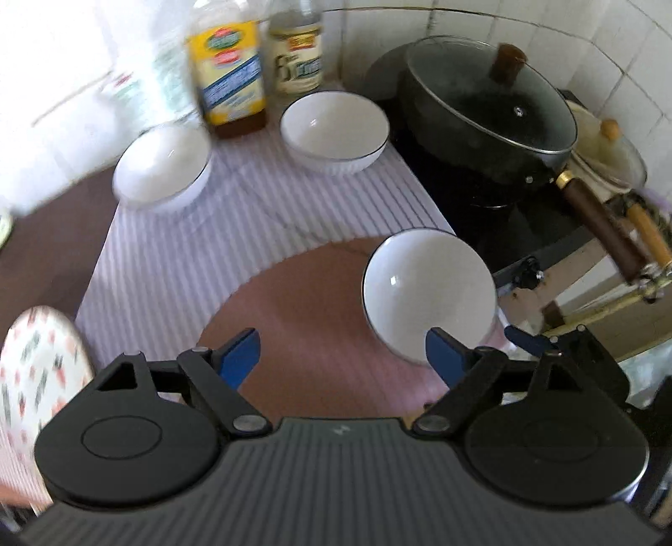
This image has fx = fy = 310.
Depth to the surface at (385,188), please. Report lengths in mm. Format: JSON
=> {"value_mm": 354}
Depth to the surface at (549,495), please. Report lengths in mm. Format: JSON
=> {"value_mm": 34}
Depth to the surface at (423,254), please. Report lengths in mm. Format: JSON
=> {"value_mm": 279}
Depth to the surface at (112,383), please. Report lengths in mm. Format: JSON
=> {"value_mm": 70}
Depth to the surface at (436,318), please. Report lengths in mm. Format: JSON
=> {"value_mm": 277}
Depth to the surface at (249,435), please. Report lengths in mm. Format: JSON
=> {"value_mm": 57}
